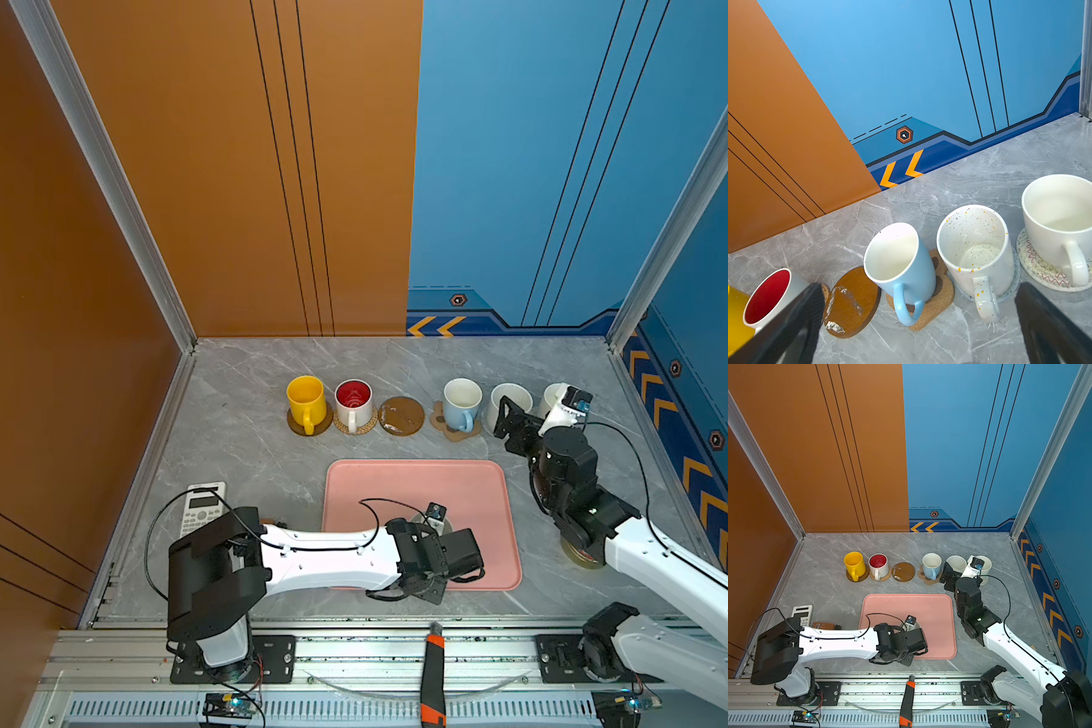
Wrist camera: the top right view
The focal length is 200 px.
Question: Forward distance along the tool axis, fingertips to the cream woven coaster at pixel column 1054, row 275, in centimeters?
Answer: around 12.6 centimeters

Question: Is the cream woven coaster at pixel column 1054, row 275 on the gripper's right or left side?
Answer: right

